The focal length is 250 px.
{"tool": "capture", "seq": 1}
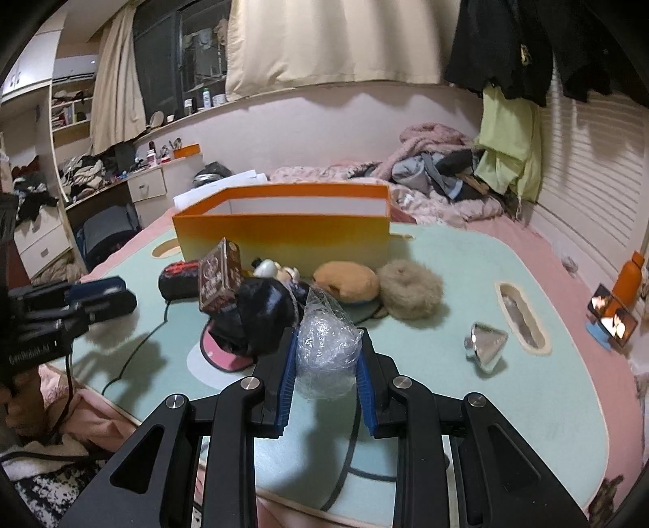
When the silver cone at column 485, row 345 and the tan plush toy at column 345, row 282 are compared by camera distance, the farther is the tan plush toy.
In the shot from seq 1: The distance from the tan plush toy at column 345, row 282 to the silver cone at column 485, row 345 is 4.3 inches.
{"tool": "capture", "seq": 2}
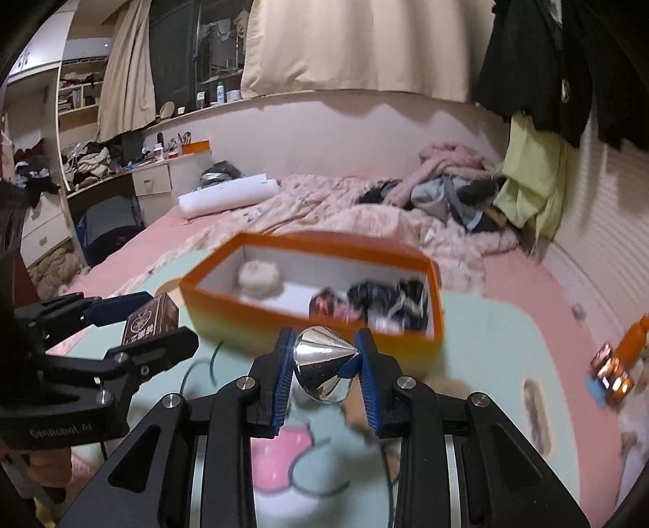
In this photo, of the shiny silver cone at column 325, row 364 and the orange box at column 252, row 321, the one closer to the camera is the shiny silver cone.
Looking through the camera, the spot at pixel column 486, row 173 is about 36.0 inches away.
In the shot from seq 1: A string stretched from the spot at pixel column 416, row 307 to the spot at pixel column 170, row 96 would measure 88.1 inches.
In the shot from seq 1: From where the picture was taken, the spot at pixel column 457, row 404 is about 2.6 inches away.
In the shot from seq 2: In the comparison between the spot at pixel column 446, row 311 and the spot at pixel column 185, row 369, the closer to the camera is the spot at pixel column 185, row 369.
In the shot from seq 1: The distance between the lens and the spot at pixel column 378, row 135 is 48.8 inches.
